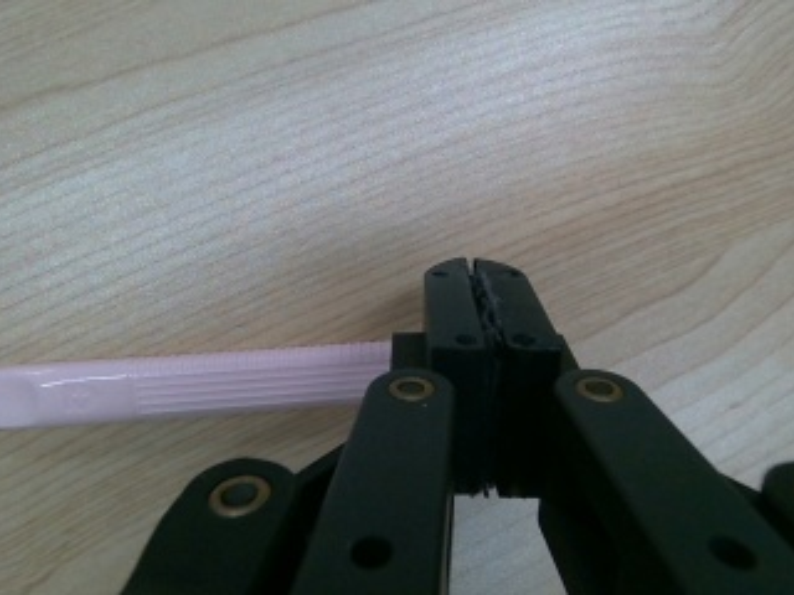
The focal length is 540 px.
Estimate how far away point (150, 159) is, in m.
0.108
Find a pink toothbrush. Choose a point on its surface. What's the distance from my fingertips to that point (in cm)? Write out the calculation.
Where the fingertips would meet: pixel (465, 307), depth ≈ 11.2 cm
Pink toothbrush: pixel (306, 378), depth ≈ 11.4 cm
Ahead = object depth - fingertip depth = 11.4 - 11.2 = 0.2 cm
Right of the fingertips ≈ -3.3 cm
Down from the fingertips ≈ 1.5 cm
Straight-line distance = sqrt(ahead^2 + right^2 + down^2) = sqrt(0.2^2 + (-3.3)^2 + 1.5^2) = 3.6 cm
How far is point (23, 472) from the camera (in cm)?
10.8
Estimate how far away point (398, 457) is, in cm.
6.1
